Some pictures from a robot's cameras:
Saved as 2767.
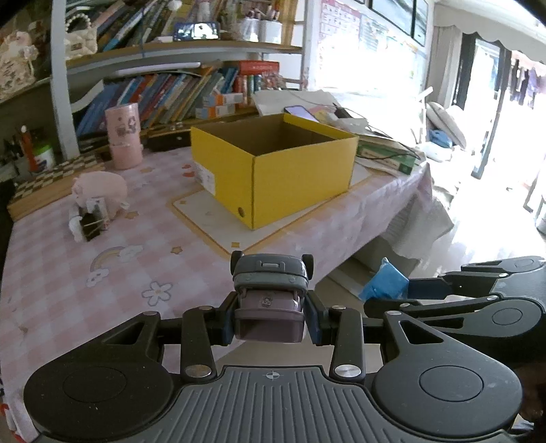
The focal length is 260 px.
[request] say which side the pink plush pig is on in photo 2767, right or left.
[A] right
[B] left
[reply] B
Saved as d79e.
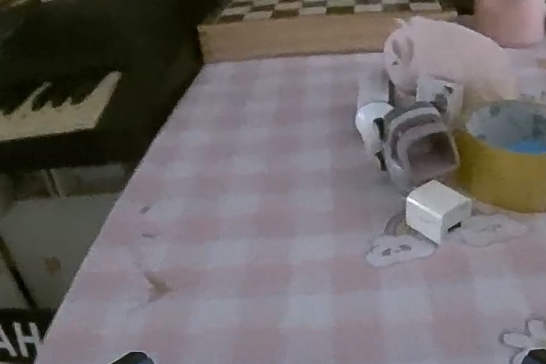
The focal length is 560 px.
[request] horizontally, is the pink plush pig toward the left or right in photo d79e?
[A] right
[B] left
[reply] A
